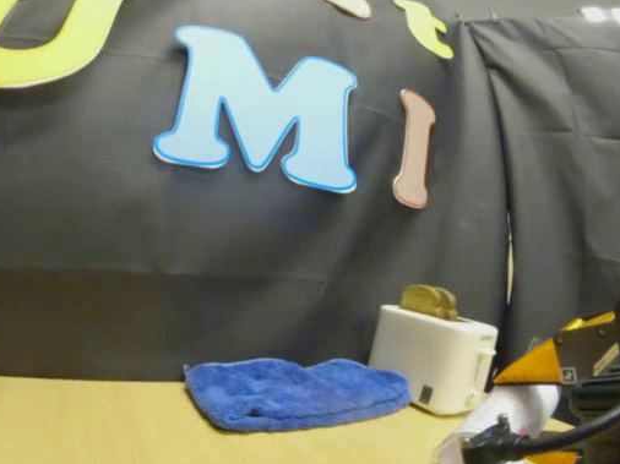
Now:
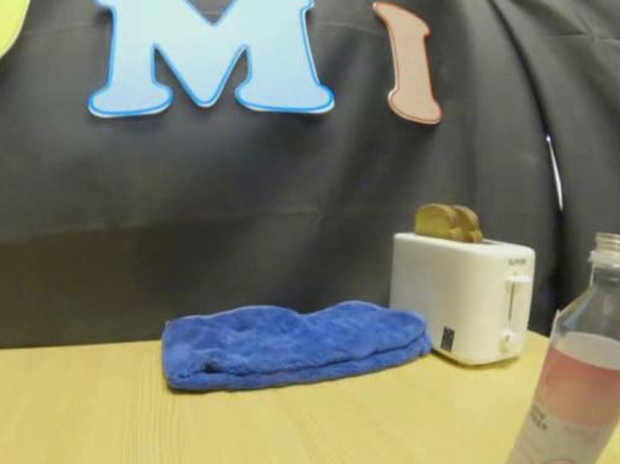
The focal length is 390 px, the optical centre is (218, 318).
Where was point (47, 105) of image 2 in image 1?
[109, 132]
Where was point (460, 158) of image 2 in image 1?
[434, 239]
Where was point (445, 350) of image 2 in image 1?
[422, 403]
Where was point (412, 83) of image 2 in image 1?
[413, 170]
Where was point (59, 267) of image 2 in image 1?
[93, 301]
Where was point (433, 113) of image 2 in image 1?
[422, 199]
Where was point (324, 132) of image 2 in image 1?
[341, 210]
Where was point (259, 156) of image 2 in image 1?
[287, 223]
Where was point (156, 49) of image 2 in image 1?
[222, 103]
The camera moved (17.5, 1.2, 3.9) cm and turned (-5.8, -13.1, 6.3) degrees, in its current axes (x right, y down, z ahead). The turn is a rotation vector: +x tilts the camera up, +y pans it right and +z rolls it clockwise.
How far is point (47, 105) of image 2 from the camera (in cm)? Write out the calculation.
In image 1: (109, 132)
Lens distortion: too large to triangulate
Estimated depth ≈ 46.4 cm
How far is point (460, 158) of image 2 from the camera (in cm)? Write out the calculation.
In image 1: (434, 239)
Lens distortion: too large to triangulate
Estimated depth ≈ 60.3 cm
